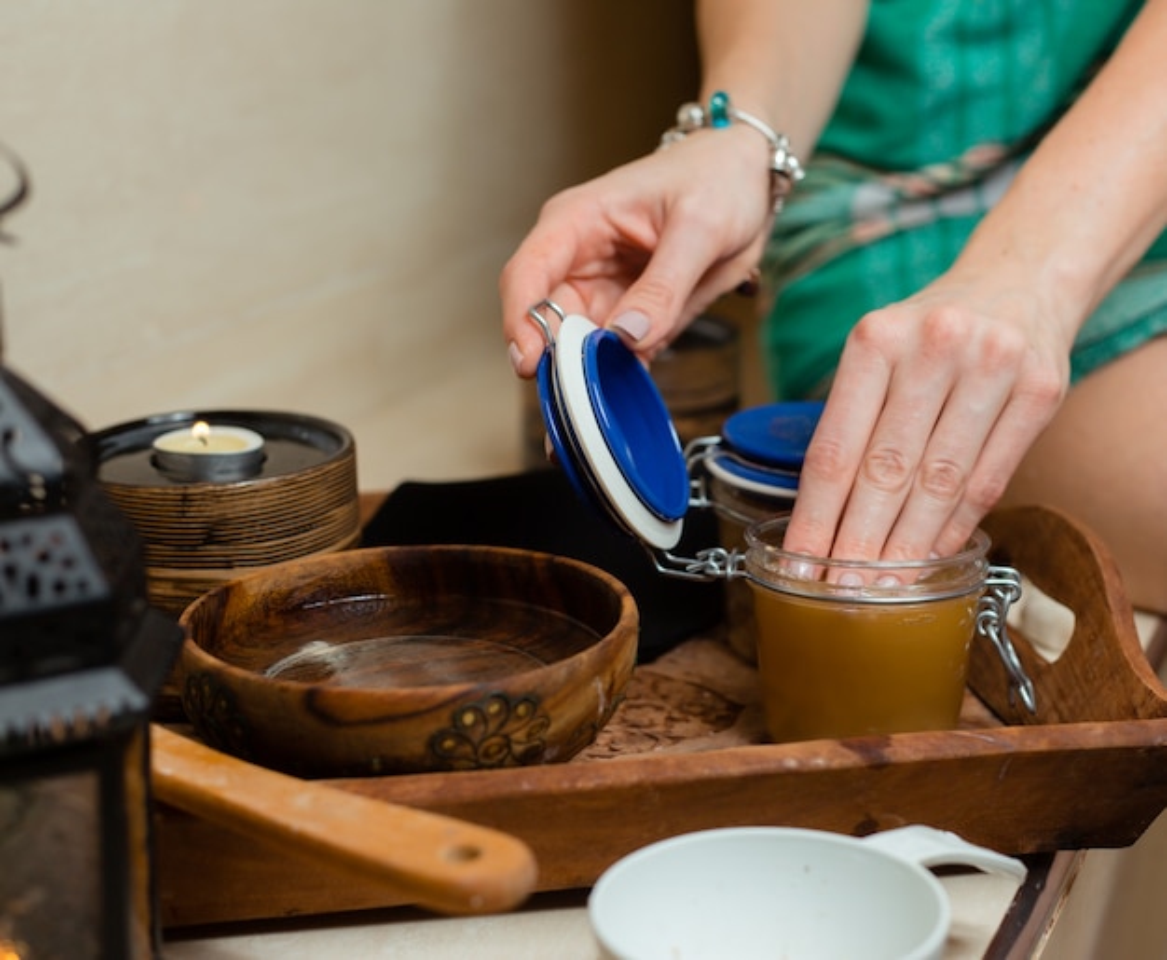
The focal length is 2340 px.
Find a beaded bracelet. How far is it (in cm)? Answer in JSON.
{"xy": [727, 116], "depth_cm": 104.0}
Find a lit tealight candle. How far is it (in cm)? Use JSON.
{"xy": [209, 453], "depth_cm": 83.7}
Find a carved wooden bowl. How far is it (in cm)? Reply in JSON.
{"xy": [409, 658], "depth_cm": 78.7}
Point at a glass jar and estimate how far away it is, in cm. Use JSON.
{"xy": [862, 638], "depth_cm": 80.2}
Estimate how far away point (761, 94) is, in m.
1.079
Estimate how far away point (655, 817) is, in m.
0.731
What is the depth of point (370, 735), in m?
0.711
